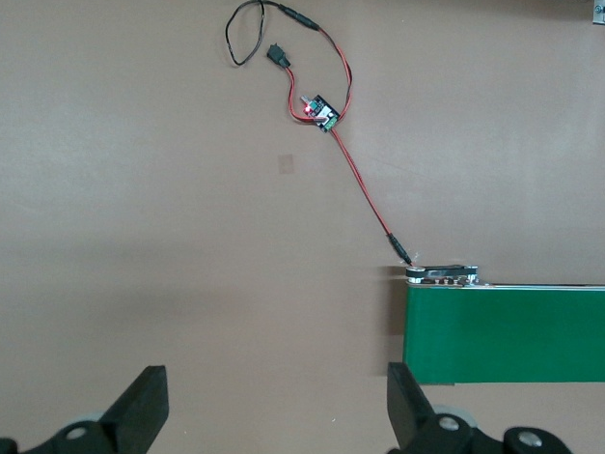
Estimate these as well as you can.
Looking at this photo, what's the depth of the spot at <296, 318>?
61.4 cm.
How far from the small circuit board at <319, 112> is the spot at <97, 375>?
Approximately 55.2 cm.
Is the spot at <220, 171> in excess of 100 cm from the lens?
no
Say the depth of the small circuit board at <319, 112>.
I'd estimate 57.5 cm.
